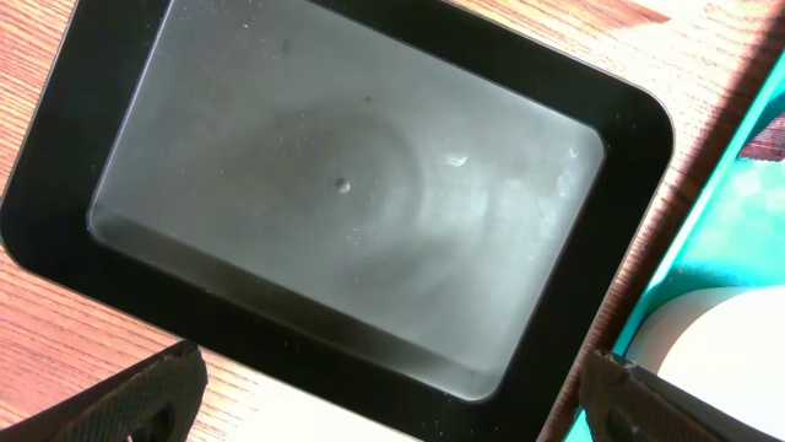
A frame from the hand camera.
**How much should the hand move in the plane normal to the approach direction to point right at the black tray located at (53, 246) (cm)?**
left by 17.3 cm, down by 2.7 cm

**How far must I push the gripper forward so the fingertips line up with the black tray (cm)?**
10.4 cm

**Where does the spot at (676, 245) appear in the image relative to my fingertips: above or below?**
above

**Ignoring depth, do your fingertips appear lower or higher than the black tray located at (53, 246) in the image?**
lower

